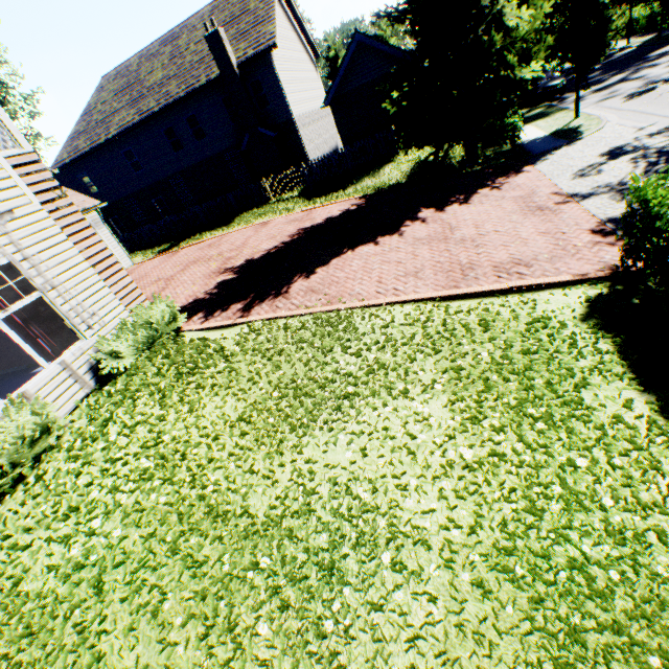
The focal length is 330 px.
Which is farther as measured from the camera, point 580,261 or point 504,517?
point 580,261

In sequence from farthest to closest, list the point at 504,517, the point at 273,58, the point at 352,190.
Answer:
1. the point at 273,58
2. the point at 352,190
3. the point at 504,517

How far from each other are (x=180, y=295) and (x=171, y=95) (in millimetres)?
17657

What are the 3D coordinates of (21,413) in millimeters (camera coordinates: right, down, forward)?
(-5206, 1312, 5562)

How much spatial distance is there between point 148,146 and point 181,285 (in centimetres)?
1722

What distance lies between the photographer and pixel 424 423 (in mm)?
4535

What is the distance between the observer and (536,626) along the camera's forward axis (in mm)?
2705

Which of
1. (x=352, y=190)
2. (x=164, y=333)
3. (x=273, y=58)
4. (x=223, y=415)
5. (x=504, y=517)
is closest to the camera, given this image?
(x=504, y=517)

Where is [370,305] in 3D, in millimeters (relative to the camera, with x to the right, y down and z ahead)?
(811, -646, 7520)

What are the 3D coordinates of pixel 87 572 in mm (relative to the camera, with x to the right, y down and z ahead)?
(-2764, 2659, 3740)

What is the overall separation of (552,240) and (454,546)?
7.45 m

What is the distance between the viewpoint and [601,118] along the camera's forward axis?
14.3m

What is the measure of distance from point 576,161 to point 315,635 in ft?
48.9

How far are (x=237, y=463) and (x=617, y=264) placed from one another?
7.84 m

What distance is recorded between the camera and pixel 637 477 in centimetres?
346

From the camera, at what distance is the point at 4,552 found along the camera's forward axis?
406 cm

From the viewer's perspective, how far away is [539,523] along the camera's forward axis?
10.9 feet

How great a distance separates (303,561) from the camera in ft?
11.6

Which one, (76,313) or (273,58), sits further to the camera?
(273,58)

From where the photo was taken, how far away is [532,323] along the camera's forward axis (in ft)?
19.1

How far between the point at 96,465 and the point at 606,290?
29.4 feet

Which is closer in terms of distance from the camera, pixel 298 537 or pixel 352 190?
pixel 298 537

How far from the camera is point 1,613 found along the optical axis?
11.8 feet
